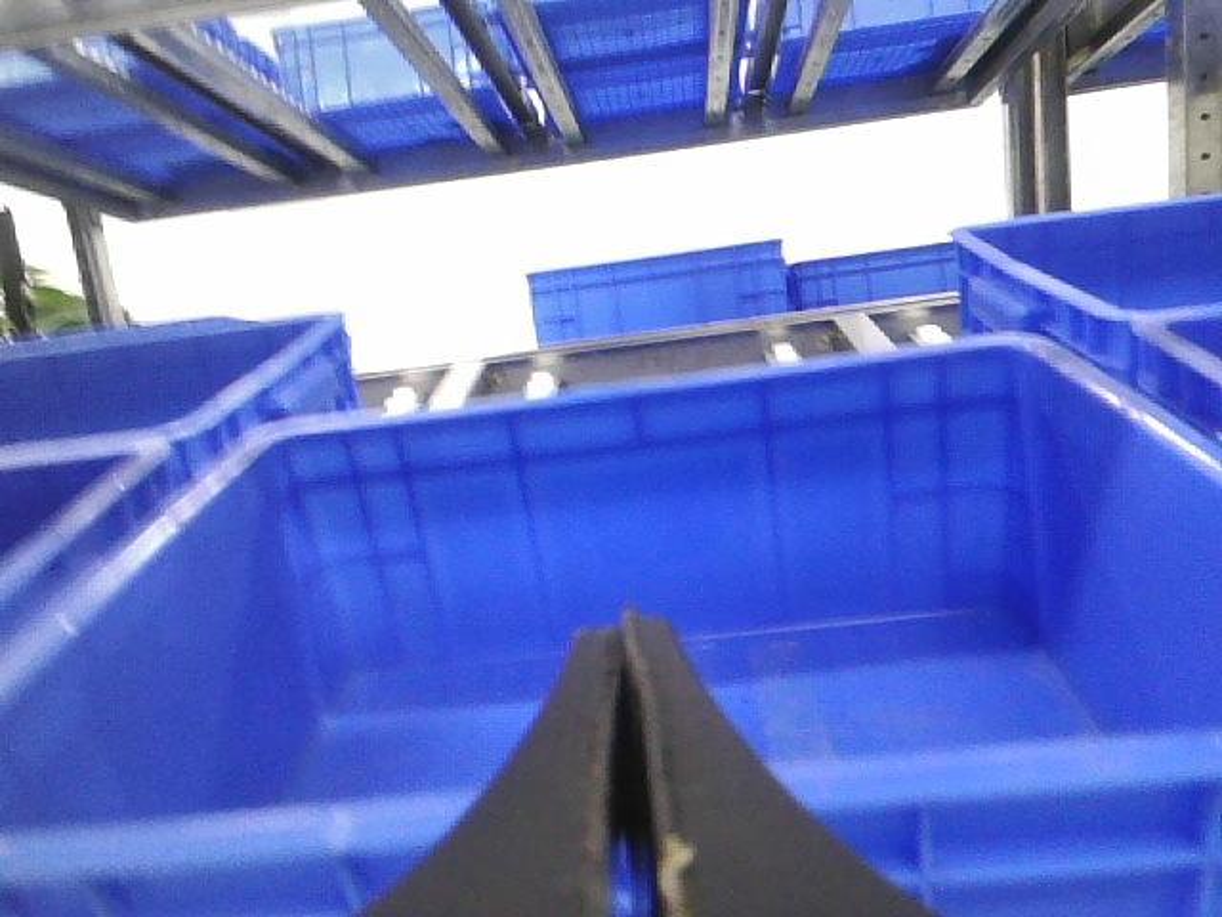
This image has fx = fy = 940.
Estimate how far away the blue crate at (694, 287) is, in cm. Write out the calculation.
True size ≈ 41.3 cm
Edges: (535, 309), (785, 275)
Size in pixels = √((785 − 535)² + (309 − 275)²) = 252 px
Depth = focal length × true size ÷ size in pixels = 940 × 41.3 ÷ 252 = 154.1 cm
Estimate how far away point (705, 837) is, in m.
0.070
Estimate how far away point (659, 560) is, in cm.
54.1
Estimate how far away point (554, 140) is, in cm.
207.5
